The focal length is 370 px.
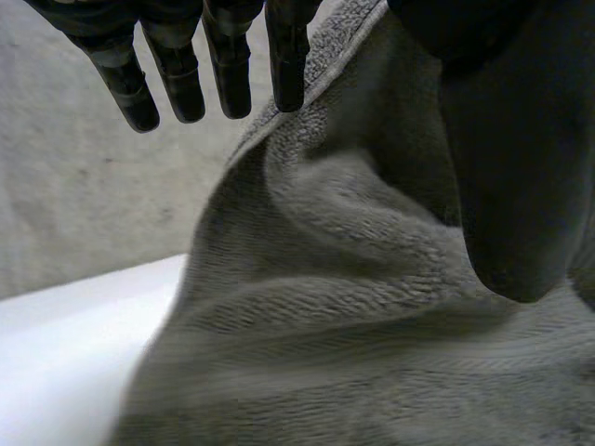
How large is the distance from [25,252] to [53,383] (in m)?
0.306

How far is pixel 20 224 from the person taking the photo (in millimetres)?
472

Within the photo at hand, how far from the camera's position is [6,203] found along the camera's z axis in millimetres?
461

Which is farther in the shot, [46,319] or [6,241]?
[6,241]

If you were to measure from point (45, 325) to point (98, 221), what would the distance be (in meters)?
0.213

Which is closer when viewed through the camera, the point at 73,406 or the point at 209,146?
the point at 73,406

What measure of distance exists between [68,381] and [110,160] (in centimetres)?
38.1

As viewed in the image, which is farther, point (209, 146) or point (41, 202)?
point (209, 146)

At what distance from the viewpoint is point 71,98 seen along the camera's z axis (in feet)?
1.658

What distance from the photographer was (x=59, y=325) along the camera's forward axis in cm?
35.3

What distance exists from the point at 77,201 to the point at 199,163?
0.206 m

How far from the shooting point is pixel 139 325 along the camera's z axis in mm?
335

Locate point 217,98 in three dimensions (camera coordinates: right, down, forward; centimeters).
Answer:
(-14.9, -23.5, 66.6)

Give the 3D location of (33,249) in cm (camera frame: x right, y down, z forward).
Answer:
(-35.3, 3.1, 48.3)

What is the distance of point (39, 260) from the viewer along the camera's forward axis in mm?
487

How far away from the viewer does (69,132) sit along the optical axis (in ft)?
1.658

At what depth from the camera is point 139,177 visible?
57.6 centimetres

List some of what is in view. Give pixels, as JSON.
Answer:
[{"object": "towel", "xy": [353, 307]}]
